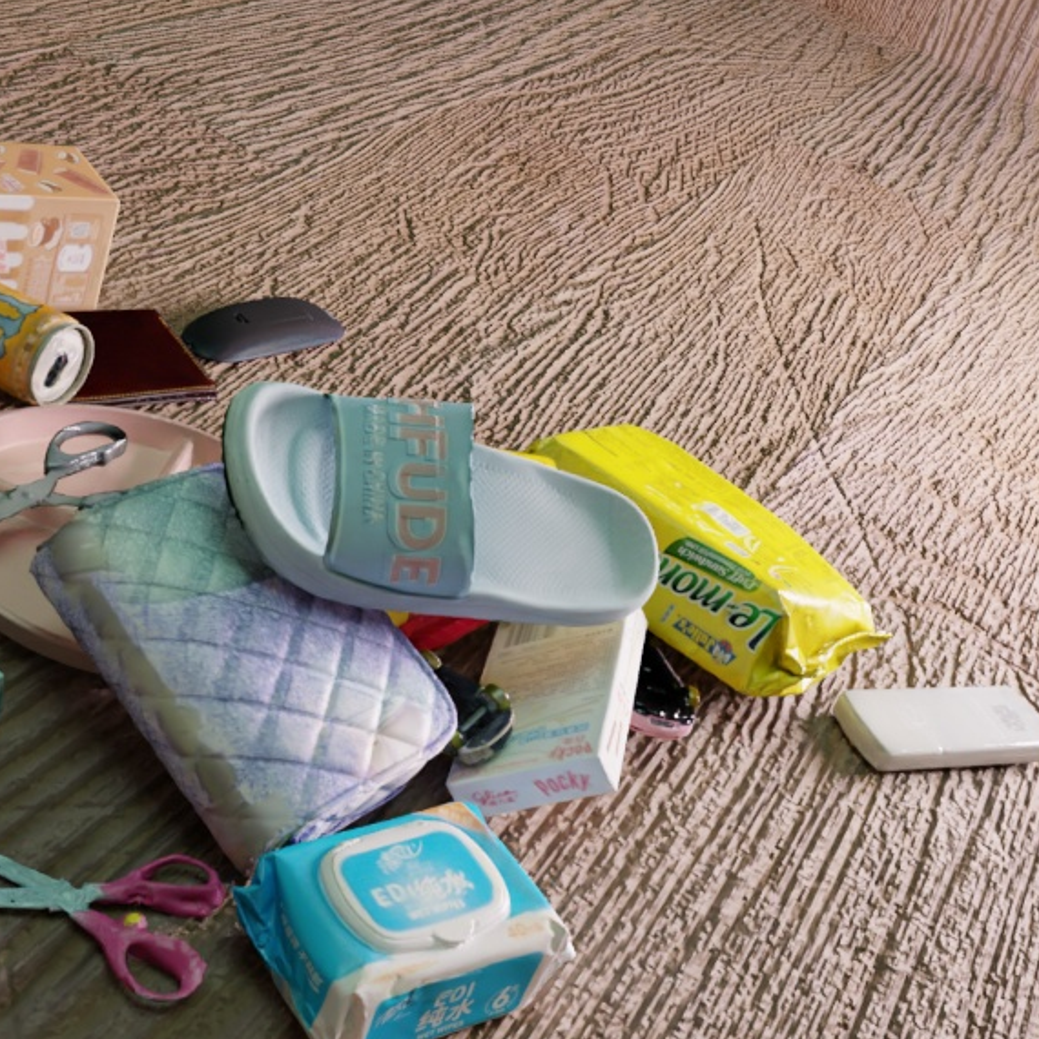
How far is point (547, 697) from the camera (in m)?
0.887
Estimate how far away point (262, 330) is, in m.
1.168
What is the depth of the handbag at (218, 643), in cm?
81.4
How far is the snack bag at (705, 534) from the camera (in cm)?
105.6
